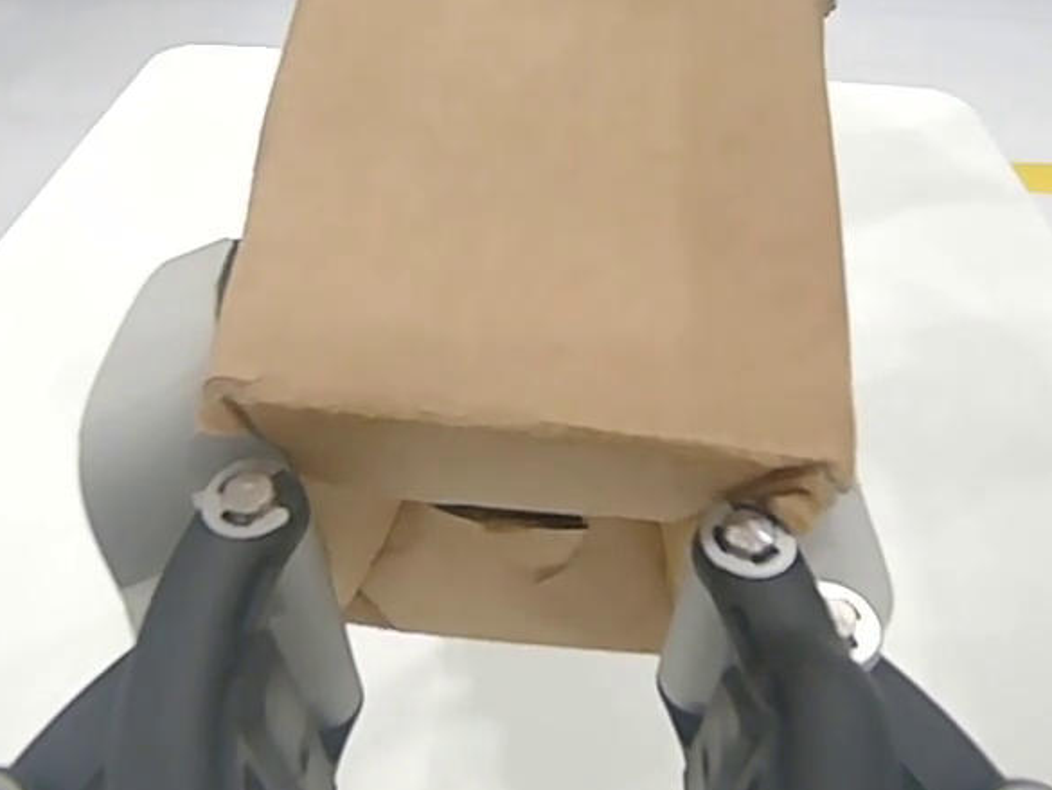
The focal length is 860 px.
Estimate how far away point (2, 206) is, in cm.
155.7
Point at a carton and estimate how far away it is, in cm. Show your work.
Pixel: (536, 227)
Opposite edges: (227, 281), (842, 281)
Apparent size = 842 - 227 = 615 px
Actual size: about 6.8 cm
Distance = focal length * actual size / apparent size = 860 * 6.8 / 615 = 9.5 cm
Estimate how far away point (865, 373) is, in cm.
40.5
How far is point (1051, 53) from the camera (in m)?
1.937
